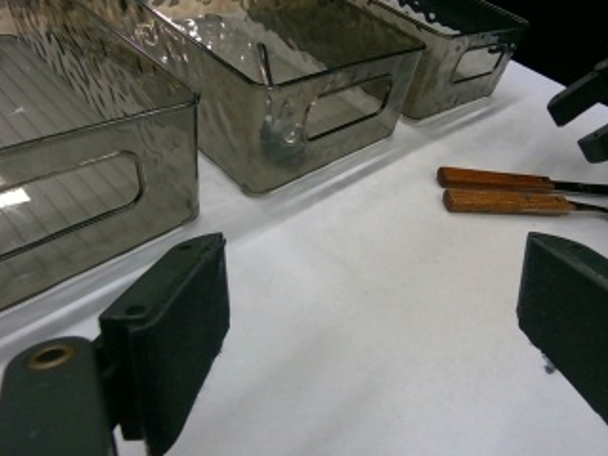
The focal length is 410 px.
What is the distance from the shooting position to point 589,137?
0.864 feet

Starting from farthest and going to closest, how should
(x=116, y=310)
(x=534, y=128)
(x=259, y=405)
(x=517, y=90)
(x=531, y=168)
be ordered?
(x=517, y=90) → (x=534, y=128) → (x=531, y=168) → (x=259, y=405) → (x=116, y=310)

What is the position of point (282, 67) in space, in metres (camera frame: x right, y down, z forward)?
(-0.020, -0.153, 0.395)

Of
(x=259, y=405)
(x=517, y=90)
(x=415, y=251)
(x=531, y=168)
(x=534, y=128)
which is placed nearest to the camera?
(x=259, y=405)

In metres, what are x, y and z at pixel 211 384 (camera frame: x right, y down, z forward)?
(-0.039, 0.067, 0.180)

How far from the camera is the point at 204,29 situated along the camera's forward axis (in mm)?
429

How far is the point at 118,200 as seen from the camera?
243 mm

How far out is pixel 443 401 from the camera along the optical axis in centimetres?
18.6

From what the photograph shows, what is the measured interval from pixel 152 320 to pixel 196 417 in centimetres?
12.1

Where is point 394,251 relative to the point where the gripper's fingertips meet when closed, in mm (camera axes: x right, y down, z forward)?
(36, 7, 138)

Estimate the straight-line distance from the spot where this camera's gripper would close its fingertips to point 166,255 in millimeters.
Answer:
54

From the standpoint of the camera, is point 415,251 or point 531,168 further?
point 531,168

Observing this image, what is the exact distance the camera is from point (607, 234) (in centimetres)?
29.1

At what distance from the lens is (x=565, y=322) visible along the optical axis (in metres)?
0.080

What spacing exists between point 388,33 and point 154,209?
217 millimetres

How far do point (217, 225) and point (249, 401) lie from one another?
4.14 inches

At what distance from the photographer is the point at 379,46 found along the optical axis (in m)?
0.319

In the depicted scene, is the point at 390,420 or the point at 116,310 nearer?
the point at 116,310

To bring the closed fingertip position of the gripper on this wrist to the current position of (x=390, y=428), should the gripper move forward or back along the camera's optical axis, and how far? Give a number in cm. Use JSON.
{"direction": "forward", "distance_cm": 6.3}

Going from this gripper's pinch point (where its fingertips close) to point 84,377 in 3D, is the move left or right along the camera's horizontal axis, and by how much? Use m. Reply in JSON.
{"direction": "left", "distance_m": 0.051}

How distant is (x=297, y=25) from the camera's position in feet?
1.283

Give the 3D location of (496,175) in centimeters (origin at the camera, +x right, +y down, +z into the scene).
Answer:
(15.0, -4.1, 30.6)

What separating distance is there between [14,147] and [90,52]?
0.137 m

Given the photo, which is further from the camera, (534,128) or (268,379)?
(534,128)

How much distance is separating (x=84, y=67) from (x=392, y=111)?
0.212 metres

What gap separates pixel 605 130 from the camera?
257 mm

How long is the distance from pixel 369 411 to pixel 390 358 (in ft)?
0.096
